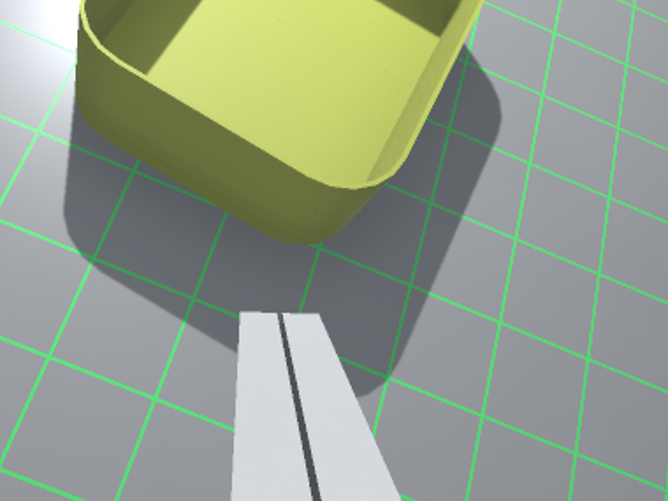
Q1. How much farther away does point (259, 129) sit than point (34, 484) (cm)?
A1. 10.1

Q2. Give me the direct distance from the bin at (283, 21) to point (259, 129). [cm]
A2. 7.8

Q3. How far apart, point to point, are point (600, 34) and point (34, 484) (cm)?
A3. 45.5

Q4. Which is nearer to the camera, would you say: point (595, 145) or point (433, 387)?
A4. point (433, 387)

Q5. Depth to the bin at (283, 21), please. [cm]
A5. 44.4

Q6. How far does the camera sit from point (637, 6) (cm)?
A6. 55.7

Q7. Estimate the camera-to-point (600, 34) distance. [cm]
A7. 53.4

